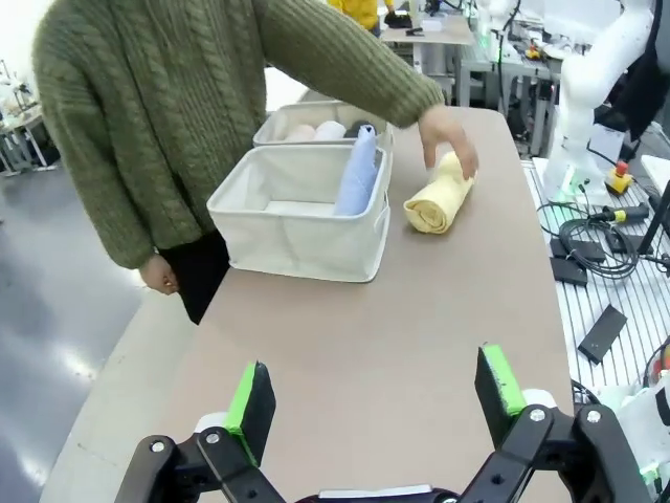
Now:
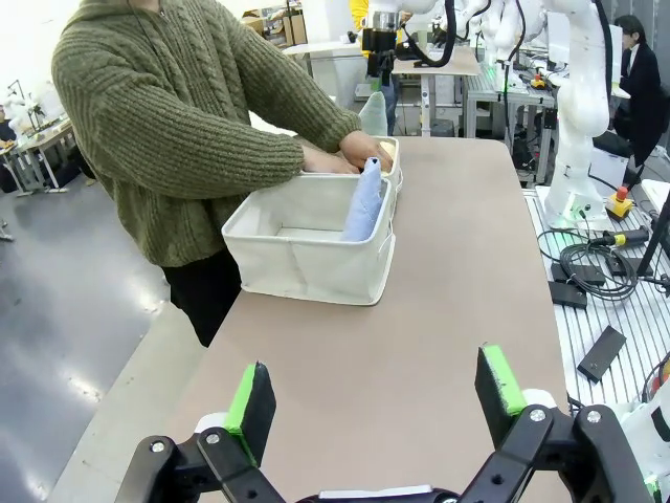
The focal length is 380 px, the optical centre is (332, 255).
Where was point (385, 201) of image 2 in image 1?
[381, 172]
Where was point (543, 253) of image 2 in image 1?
[543, 227]
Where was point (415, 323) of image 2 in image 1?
[412, 301]
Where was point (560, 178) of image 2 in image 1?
[559, 151]
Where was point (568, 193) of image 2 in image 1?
[567, 166]
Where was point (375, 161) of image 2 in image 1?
[369, 130]
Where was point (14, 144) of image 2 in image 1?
[1, 124]
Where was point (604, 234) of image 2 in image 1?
[604, 209]
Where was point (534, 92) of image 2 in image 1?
[529, 63]
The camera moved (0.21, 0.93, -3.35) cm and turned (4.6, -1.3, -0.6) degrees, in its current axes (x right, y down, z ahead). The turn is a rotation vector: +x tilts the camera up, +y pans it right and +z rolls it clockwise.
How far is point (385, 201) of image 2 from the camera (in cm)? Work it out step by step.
In image 1: (381, 172)
Lens distortion: small
Corrected for the turn = (381, 172) rotated by (-4.6, 1.3, 0.6) degrees = (390, 204)
Shift in x = 390 − 385 = 5 px, too small to triangulate
Depth ≈ 66.9 cm
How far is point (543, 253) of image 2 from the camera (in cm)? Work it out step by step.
In image 1: (543, 227)
Lens distortion: too large to triangulate
Depth ≈ 91.9 cm
